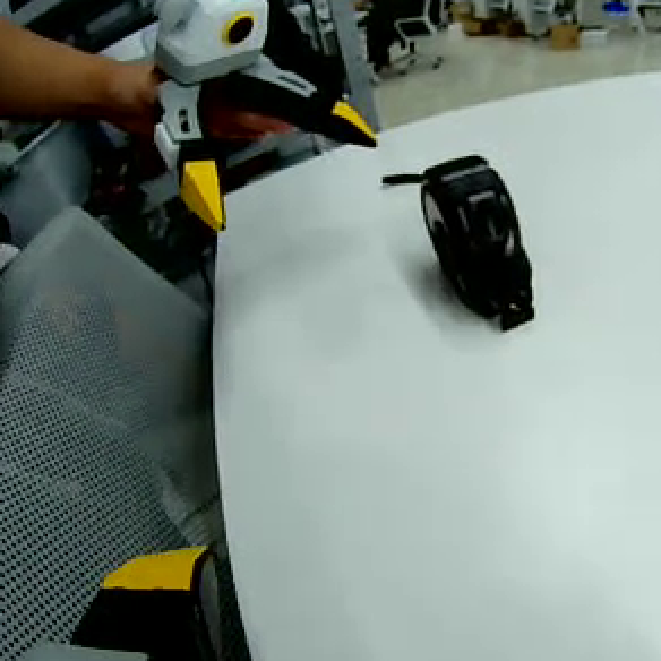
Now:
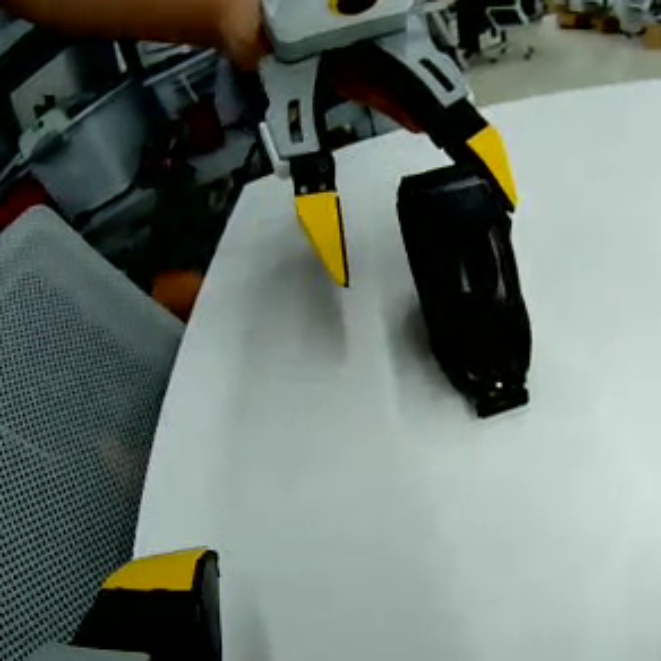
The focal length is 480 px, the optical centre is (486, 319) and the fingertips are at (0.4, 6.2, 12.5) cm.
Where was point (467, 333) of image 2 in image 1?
[484, 273]
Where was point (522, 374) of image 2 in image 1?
[529, 297]
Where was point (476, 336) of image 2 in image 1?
[491, 275]
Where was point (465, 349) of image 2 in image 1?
[484, 285]
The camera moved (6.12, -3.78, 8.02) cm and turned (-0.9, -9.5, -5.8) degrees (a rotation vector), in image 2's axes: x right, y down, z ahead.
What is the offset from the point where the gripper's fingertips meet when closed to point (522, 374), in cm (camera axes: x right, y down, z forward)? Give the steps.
Same point in image 1: (529, 297)
Lens distortion: small
Without the rotation = (529, 297) rotated by (0.9, 9.5, 5.8) degrees = (614, 297)
Shift in x = 614 - 522 = 92 px
Pixels from centre = 614 - 486 = 128 px
Depth = (focal length * move right - pixels from centre * move ahead) / shift = (480 * 6.12 - 128 * 8.02) / 92 = (2937.6 - 1026.56) / 92 = 1911.04 / 92 = 20.8 cm
Right of the camera = (x - centre x) * depth / focal length = (522 - 486) * 20.8 / 480 = 1.6 cm
Down from the camera = (y - centre y) * depth / focal length = (374 - 319) * 20.8 / 480 = 2.4 cm
Offset = (right, down, depth) - fingertips = (1.6, 2.4, 20.8) - (0.4, 6.2, 12.5) = (1.2, -3.8, 8.3) cm
Between the fingers? no
